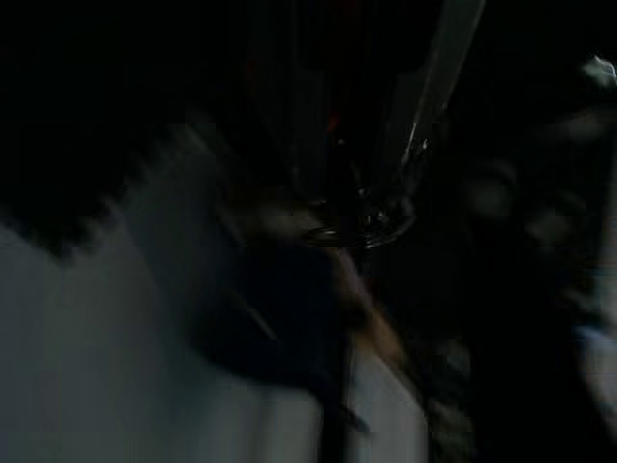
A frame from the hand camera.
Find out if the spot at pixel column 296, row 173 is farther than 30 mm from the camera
Yes.
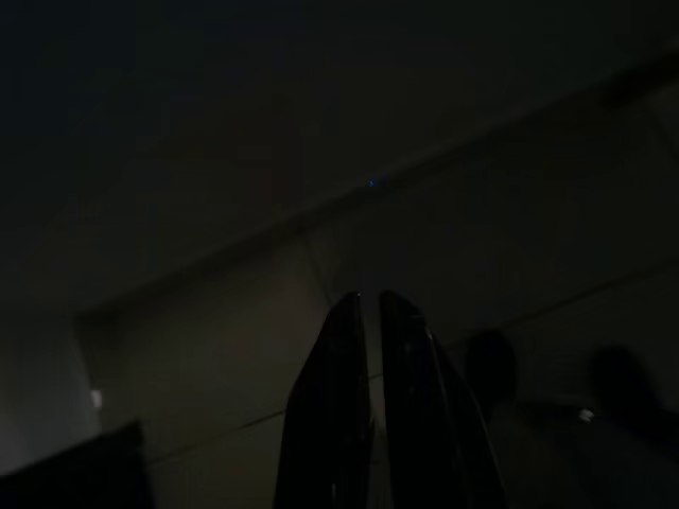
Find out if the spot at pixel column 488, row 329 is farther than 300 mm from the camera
Yes.
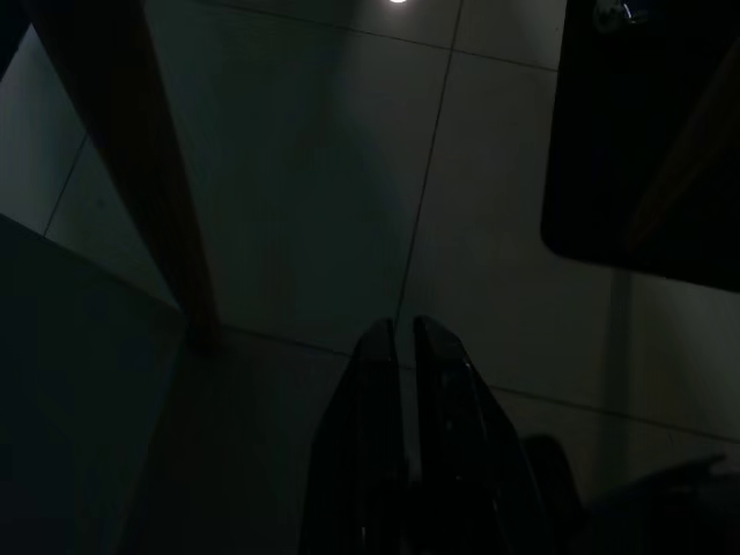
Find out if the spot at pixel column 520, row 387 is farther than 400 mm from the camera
Yes.
